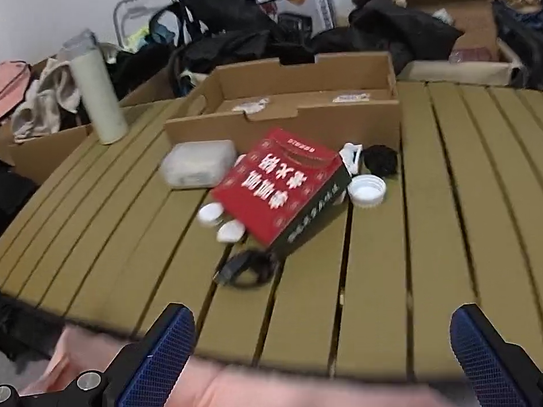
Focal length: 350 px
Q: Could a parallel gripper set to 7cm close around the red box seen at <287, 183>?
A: no
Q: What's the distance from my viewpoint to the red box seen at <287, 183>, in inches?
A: Roughly 13.3in from the viewpoint.
